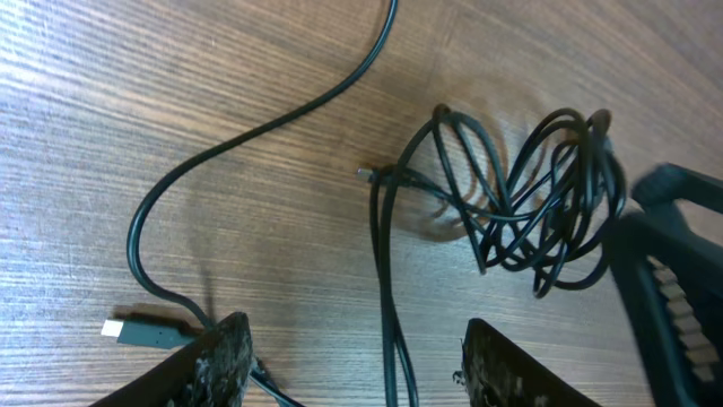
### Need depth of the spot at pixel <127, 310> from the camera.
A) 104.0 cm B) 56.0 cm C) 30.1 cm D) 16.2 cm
D

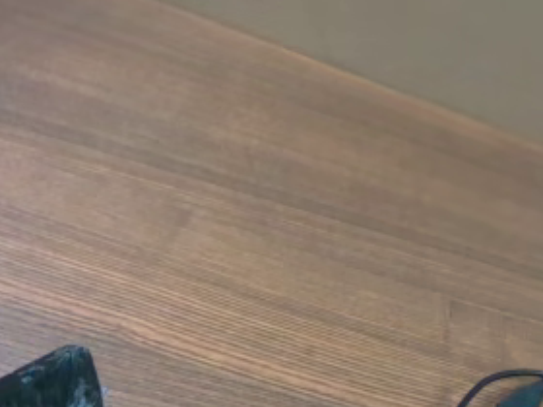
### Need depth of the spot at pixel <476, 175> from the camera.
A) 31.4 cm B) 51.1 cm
B

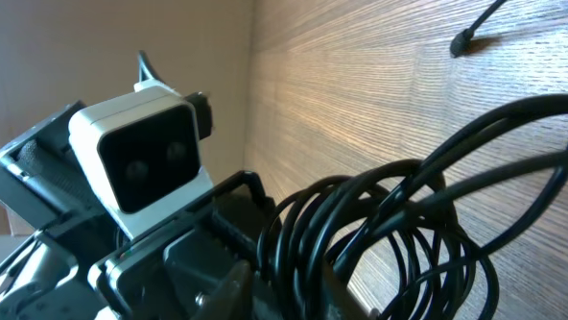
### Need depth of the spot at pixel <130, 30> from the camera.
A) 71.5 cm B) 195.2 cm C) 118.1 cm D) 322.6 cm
A

